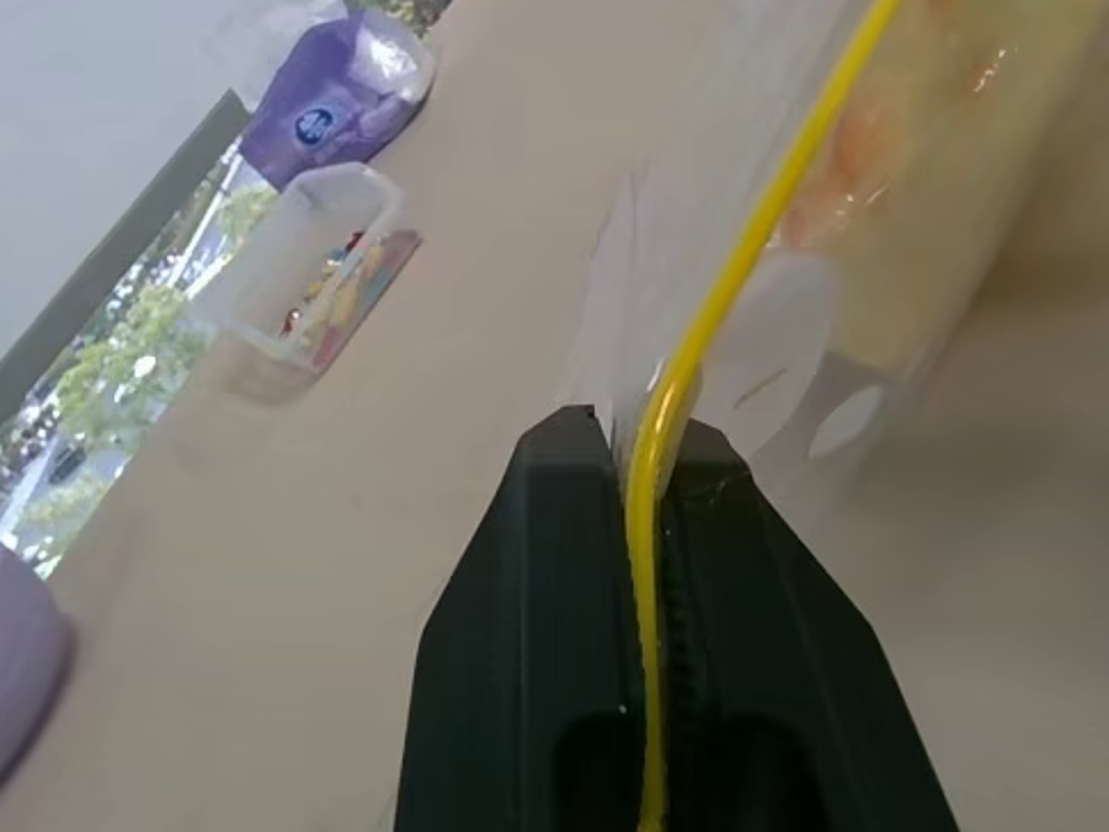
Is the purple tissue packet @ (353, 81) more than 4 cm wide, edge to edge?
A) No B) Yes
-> B)
